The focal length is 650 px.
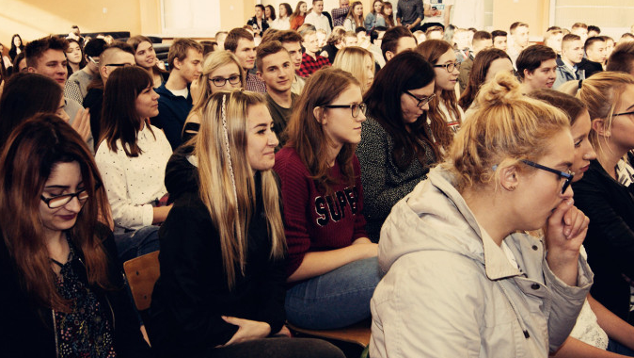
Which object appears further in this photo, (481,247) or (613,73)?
(613,73)

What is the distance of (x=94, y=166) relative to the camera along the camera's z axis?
164 centimetres

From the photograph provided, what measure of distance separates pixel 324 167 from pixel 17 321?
1166 mm

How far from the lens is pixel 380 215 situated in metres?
2.56

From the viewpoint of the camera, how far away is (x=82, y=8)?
15034 mm

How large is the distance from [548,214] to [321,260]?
2.91ft

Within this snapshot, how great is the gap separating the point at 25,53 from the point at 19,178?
3201 mm

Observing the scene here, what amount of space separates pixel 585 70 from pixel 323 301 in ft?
16.5

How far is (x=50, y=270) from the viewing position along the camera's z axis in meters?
1.52

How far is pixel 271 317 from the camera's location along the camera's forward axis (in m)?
1.91

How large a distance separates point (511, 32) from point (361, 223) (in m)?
6.37

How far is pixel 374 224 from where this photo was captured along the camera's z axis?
102 inches

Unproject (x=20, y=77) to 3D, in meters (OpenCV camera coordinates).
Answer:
(-1.23, -0.42, 2.67)

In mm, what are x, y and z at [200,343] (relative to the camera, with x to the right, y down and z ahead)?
(-309, 437, 1726)

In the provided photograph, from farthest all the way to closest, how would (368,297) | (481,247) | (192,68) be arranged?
(192,68)
(368,297)
(481,247)

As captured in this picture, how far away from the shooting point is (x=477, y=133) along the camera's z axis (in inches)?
55.6

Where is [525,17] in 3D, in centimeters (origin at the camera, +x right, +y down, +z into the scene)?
(319, -247, 1004)

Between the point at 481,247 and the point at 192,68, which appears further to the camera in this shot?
the point at 192,68

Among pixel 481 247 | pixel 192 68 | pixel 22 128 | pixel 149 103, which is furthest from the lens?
pixel 192 68

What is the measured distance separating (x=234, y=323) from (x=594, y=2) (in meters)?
9.57

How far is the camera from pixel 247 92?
2022 millimetres

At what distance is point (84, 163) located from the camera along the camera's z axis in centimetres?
159

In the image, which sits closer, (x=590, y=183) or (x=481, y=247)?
(x=481, y=247)
